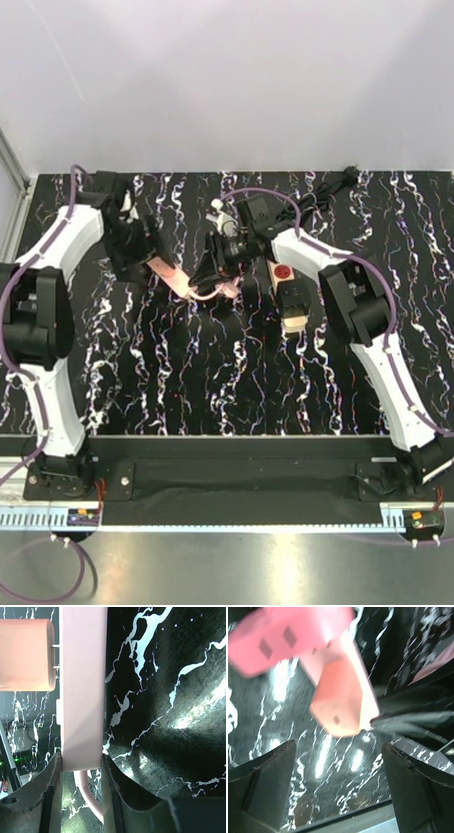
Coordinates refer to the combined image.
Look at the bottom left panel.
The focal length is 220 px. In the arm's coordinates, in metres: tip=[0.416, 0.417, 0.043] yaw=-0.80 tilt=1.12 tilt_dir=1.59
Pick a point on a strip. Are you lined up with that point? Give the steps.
Strip: at (82, 676)
Going straight down, the gripper lands at: (118, 749)
Offset right in the image ≈ 0.010 m, ignoring height (the point only appears left of the landing spot because of the viewpoint)
Offset up in the image ≈ 0.053 m
Image right, in the arm's axes = (cos(yaw), sin(yaw)) = (cos(-0.80), sin(-0.80)) = (0.697, -0.717)
Image up, in the arm's axes = (-sin(yaw), cos(yaw)) = (0.717, 0.697)
Move = offset right × image right + offset up × image up = 0.010 × (0.697, -0.717) + 0.053 × (0.717, 0.697) = (0.045, 0.030) m
Target = tip + move = (0.416, 0.417) + (0.045, 0.030) = (0.461, 0.447) m
Length of the move = √(0.045² + 0.030²) = 0.054 m
Lined up (within 0.02 m)? 0.054 ≥ 0.02, so no
